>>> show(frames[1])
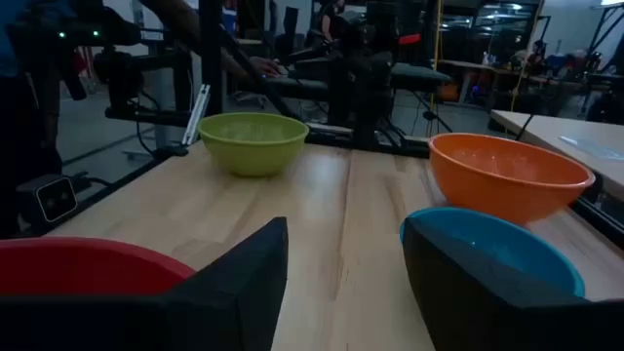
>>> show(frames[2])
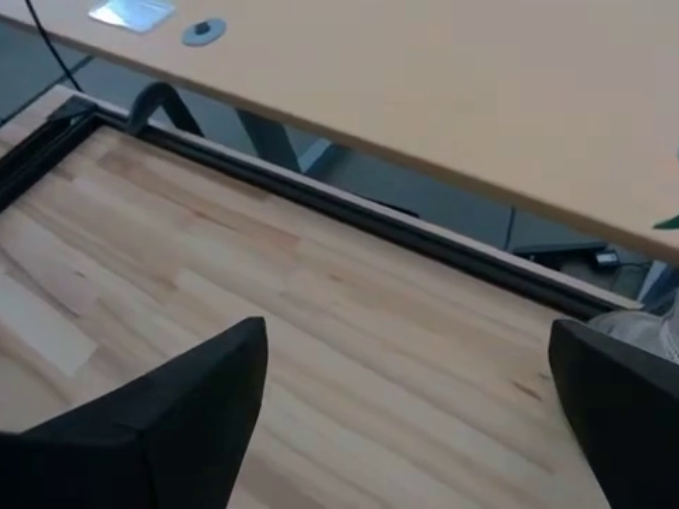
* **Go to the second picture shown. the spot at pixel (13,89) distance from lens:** 270 cm.
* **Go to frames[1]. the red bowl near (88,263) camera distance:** 20 cm.
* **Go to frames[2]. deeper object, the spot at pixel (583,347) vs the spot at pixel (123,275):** The spot at pixel (123,275).
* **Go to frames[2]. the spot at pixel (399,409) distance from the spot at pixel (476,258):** 16 cm.
